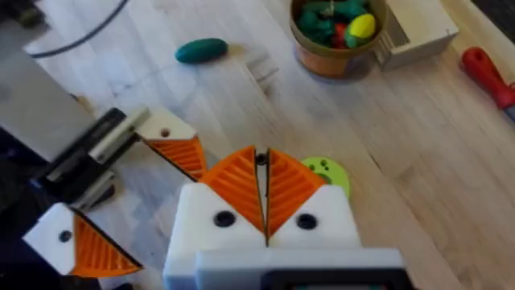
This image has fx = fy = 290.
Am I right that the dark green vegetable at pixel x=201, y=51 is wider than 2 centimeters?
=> Yes.
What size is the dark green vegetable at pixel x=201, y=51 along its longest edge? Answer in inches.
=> 4
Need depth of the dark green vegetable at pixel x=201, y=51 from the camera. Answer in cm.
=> 50
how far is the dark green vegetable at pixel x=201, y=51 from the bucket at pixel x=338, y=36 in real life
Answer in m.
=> 0.22
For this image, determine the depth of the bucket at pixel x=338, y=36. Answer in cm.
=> 45
